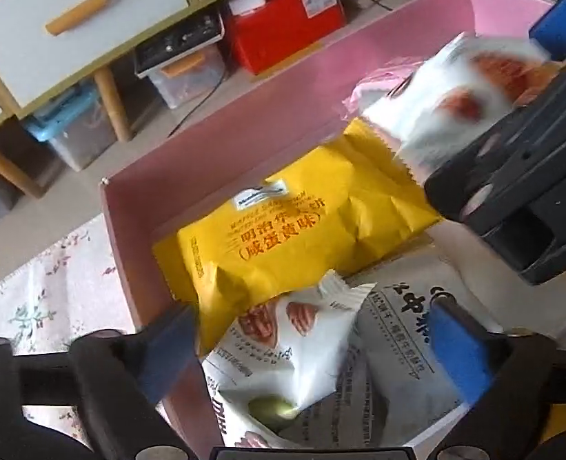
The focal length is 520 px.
distance from camera to the point at (x=41, y=336): 0.266 meters
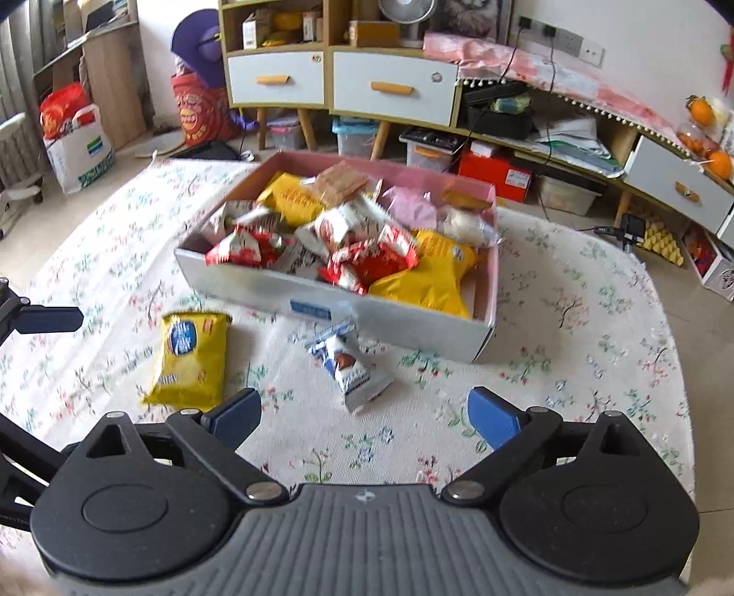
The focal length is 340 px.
distance from camera to the point at (x=155, y=54): 1.094 meters
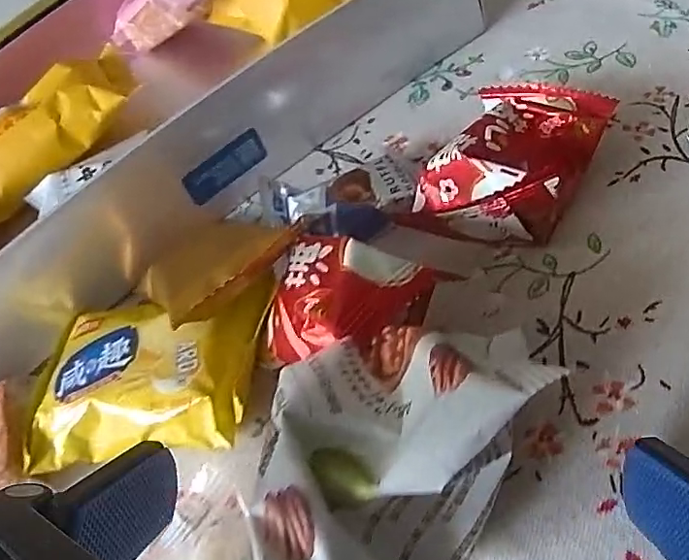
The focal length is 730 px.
distance from camera to the point at (x=106, y=8): 0.377 meters
